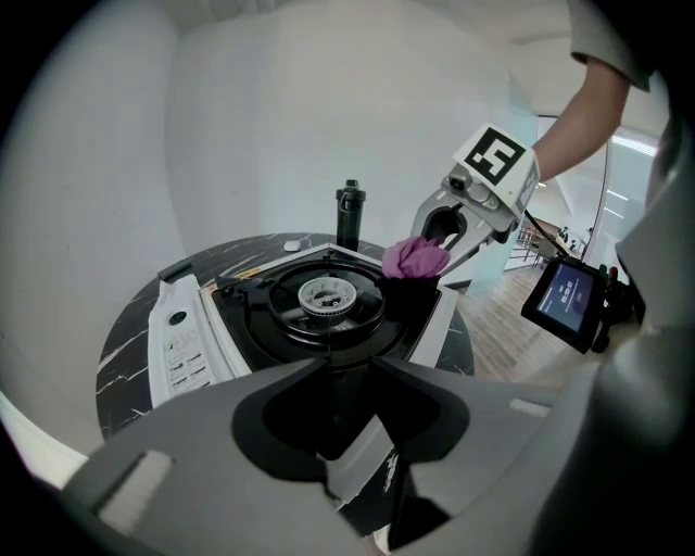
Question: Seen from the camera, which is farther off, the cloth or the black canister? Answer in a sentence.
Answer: Of the cloth and the black canister, the camera is farther from the black canister.

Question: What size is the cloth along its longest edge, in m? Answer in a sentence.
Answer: Taking its longest dimension, the cloth measures about 0.084 metres.

